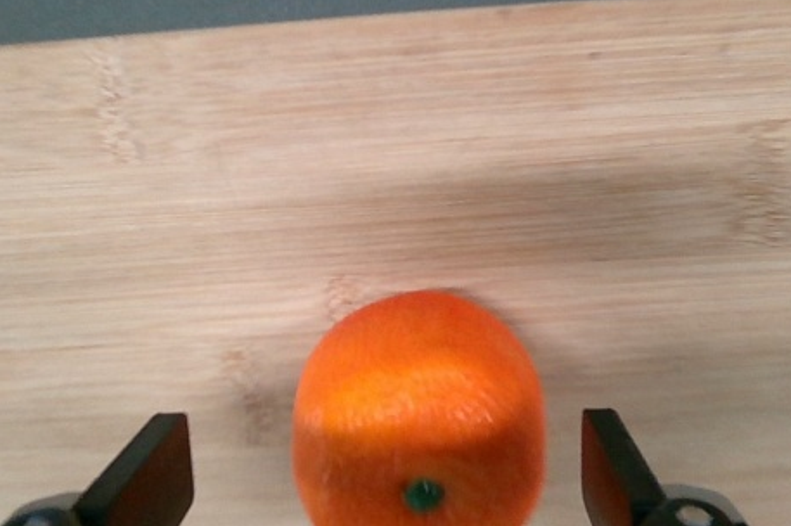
- How far above or below the gripper's pointing line does the bamboo cutting board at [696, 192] sit in the in-hand camera? Answer in a sentence.
- From the hand camera's perspective, the bamboo cutting board is offset from the gripper centerline by 6.2 cm up.
- left or right for the bamboo cutting board
Answer in a sentence.
- To center on the bamboo cutting board, the arm must translate right.
- Could you tell me the side and height adjustment to line the gripper up with the orange? Answer in a sentence.
- The planar move that aligns the end effector with the orange is 0.8 cm right and 1.6 cm up.
- Given the gripper's current pointing direction, how far ahead of the fingertips is the bamboo cutting board? Answer in a sentence.
- The approach depth from the fingertips to the bamboo cutting board is about 3.3 cm.
